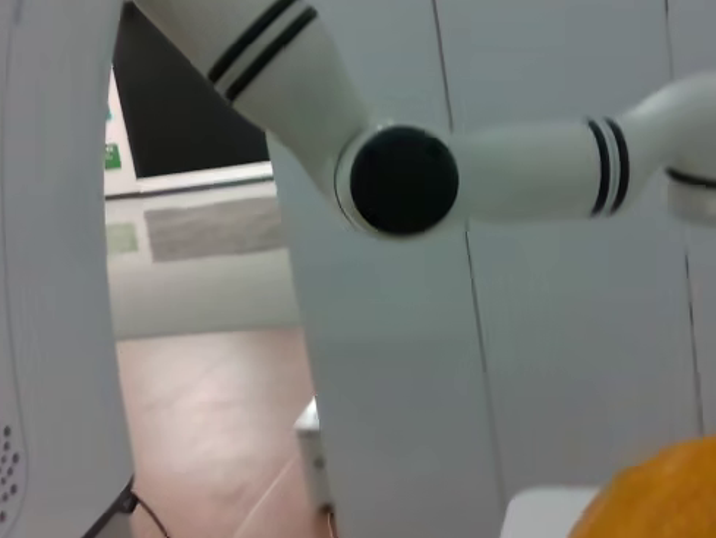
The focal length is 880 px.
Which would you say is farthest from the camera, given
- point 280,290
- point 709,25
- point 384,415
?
point 280,290

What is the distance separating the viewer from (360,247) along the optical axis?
1677 millimetres

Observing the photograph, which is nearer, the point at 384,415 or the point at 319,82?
the point at 319,82

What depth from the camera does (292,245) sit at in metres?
1.74

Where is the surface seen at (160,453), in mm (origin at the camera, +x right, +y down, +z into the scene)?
(-550, 514, 2510)

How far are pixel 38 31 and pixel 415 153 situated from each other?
19.8 cm

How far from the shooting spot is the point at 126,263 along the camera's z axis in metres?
4.14

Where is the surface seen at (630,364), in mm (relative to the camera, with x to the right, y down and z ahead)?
(471, 165, 1527)

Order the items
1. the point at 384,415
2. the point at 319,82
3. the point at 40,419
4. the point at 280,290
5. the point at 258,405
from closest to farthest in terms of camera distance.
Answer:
the point at 40,419 → the point at 319,82 → the point at 384,415 → the point at 258,405 → the point at 280,290

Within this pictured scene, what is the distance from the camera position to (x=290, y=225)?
1.73 meters

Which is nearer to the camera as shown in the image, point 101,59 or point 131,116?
point 101,59

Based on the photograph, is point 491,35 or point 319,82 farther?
point 491,35

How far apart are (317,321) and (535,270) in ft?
1.52

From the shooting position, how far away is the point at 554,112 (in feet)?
4.66

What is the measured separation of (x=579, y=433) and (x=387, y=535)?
491 mm

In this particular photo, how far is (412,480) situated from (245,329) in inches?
65.94

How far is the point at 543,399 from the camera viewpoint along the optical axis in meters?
1.61

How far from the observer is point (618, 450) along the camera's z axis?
5.184 feet

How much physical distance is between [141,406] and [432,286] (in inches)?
59.57

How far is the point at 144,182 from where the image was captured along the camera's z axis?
171.36 inches

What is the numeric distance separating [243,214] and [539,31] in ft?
10.52

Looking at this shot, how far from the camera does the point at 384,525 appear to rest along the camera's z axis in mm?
1847

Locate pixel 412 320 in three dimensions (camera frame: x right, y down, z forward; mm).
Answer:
(103, 98, 1679)
